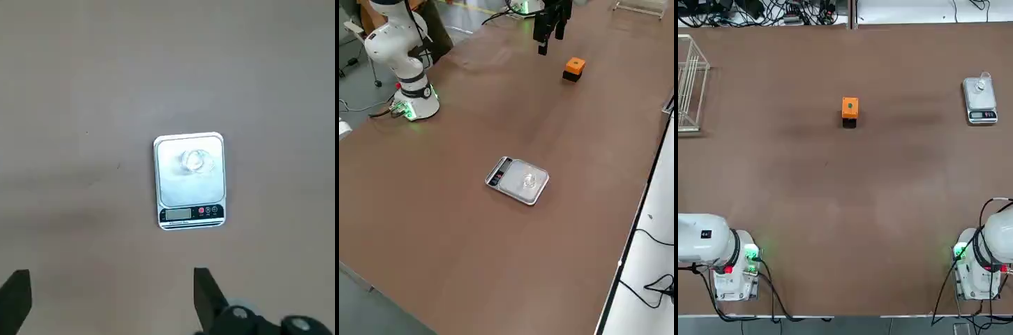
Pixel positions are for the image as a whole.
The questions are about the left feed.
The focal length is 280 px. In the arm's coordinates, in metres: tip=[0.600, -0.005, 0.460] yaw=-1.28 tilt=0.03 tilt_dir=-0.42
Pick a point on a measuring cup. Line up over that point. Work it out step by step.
Measuring cup: pixel (195, 160)
Going straight down, the gripper lands at: (123, 178)
Gap right in the image ≈ 0.149 m
Gap up in the image ≈ 0.039 m
Image right, in the arm's axes = (cos(yaw), sin(yaw)) = (cos(-1.28), sin(-1.28)) = (0.287, -0.958)
Image up, in the arm's axes = (-sin(yaw), cos(yaw)) = (0.958, 0.287)
Move = gap right × image right + gap up × image up = 0.149 × (0.287, -0.958) + 0.039 × (0.958, 0.287) = (0.080, -0.132) m
Target = tip + move = (0.600, -0.005) + (0.080, -0.132) = (0.680, -0.137) m
Distance to move = √(0.080² + (-0.132)²) = 0.154 m
Lined up before moving (within 0.02 m)? 0.154 ≥ 0.02, so no
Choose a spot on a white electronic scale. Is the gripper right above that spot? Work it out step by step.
White electronic scale: pixel (189, 182)
Going straight down, the gripper lands at: (123, 178)
Gap right in the image ≈ 0.138 m
Gap up in the image ≈ -0.008 m
Image right, in the arm's axes = (cos(yaw), sin(yaw)) = (cos(-1.28), sin(-1.28)) = (0.287, -0.958)
Image up, in the arm's axes = (-sin(yaw), cos(yaw)) = (0.958, 0.287)
Move = gap right × image right + gap up × image up = 0.138 × (0.287, -0.958) + (-0.008) × (0.958, 0.287) = (0.032, -0.135) m
Target = tip + move = (0.600, -0.005) + (0.032, -0.135) = (0.632, -0.140) m
Distance to move = √(0.032² + (-0.135)²) = 0.139 m
Lined up (within 0.02 m)? 0.139 ≥ 0.02, so no
